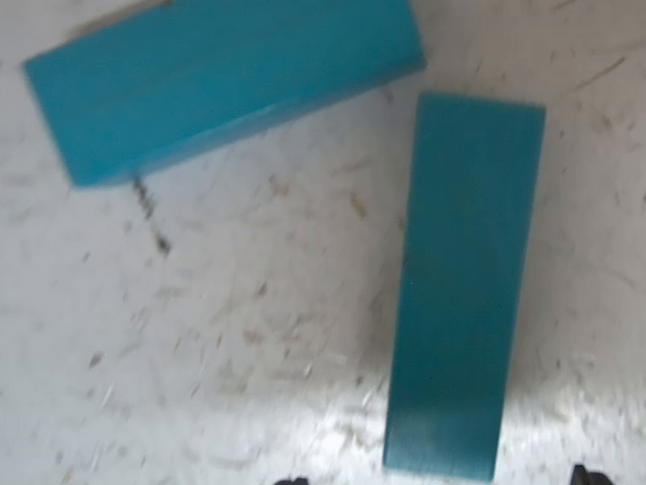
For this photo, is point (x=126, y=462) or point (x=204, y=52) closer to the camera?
point (x=204, y=52)

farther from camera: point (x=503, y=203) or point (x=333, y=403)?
point (x=333, y=403)

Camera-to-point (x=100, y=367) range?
13.9 cm

